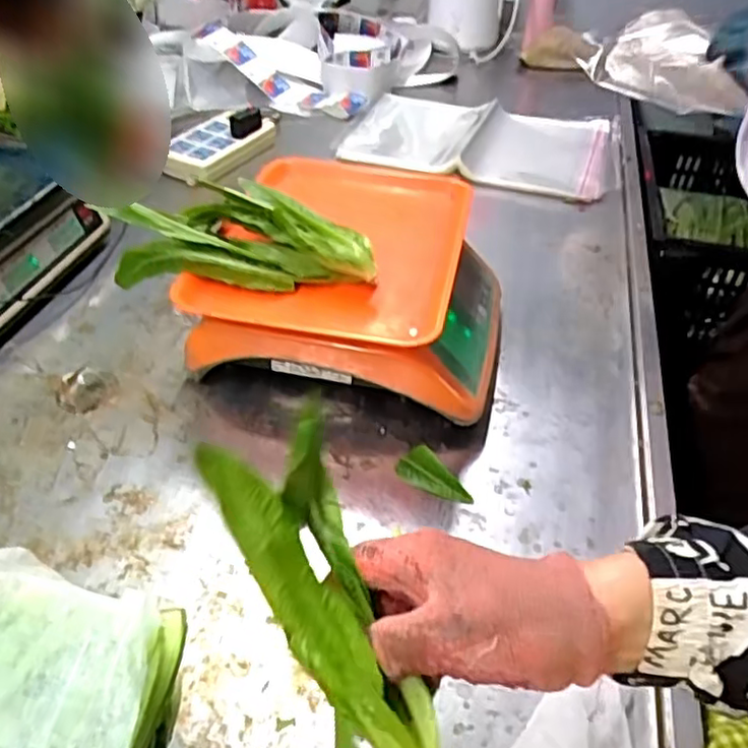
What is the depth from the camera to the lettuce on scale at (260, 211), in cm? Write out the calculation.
Opposite edges: (120, 258), (373, 257)
True size across the line of sight: about 22.8 cm
Size in the image = sqrt((373 - 120)^2 + (258 - 257)^2) = 253 px
Focal length: about 670 px
Distance = focal length * true size / size in the image = 670 * 22.8 / 253 = 60.4 cm
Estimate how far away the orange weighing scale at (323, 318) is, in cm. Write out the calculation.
Opposite edges: (169, 291), (501, 291)
True size across the line of sight: about 33.8 cm
Size in the image = 501 - 169 = 332 px
Distance = focal length * true size / size in the image = 670 * 33.8 / 332 = 68.2 cm
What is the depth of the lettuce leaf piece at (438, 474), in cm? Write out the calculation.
Opposite edges: (413, 446), (471, 504)
True size across the line of sight: about 7.0 cm
Size in the image = sqrt((471 - 413)^2 + (504 - 446)^2) = 82 px
Distance = focal length * true size / size in the image = 670 * 7.0 / 82 = 57.2 cm
